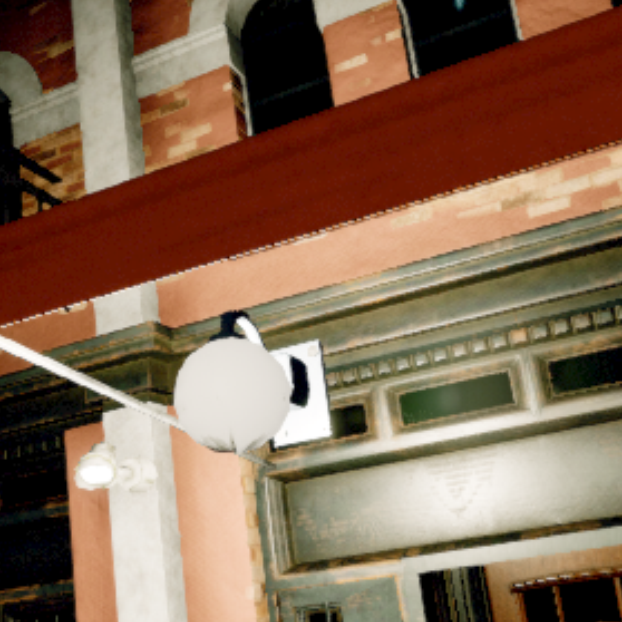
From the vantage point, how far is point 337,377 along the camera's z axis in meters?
3.53

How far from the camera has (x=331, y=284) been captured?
3.62m

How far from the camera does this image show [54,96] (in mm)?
4690

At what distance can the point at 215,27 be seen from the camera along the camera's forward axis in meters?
4.30

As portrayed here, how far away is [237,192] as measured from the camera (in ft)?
5.00

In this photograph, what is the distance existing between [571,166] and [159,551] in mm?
2665

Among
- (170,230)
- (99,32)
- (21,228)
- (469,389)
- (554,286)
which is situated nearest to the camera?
(170,230)

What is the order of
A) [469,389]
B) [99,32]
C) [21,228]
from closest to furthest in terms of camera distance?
1. [21,228]
2. [469,389]
3. [99,32]

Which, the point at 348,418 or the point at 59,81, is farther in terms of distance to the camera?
the point at 59,81

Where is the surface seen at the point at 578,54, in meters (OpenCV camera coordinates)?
(0.48, -0.44, 1.30)

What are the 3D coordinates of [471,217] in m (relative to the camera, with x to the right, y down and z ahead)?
(0.77, -0.43, 3.42)

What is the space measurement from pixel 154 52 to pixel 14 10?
1.27m

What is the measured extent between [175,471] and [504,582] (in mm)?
2059

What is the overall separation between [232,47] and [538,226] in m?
2.09

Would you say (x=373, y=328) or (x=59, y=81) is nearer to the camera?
(x=373, y=328)

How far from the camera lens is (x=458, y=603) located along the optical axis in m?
3.94

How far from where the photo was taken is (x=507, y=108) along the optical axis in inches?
52.4

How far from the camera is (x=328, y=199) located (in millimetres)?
1431

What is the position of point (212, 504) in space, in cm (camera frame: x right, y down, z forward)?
(-49, 99, 356)

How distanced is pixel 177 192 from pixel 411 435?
6.95 ft

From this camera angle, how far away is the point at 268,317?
11.5 ft

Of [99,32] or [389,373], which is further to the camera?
[99,32]

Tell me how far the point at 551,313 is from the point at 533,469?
721mm
